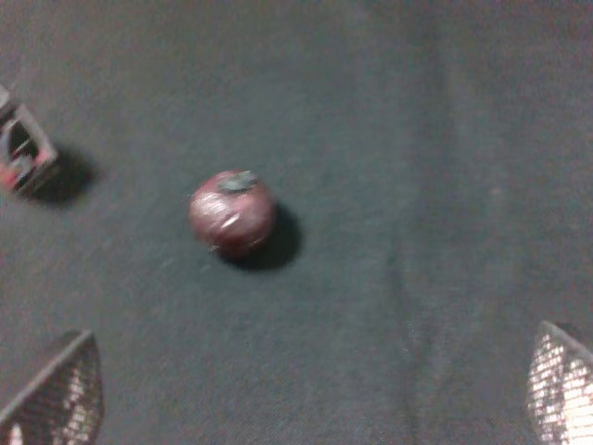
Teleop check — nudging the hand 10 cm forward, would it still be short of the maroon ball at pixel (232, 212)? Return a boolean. True
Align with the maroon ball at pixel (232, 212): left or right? left
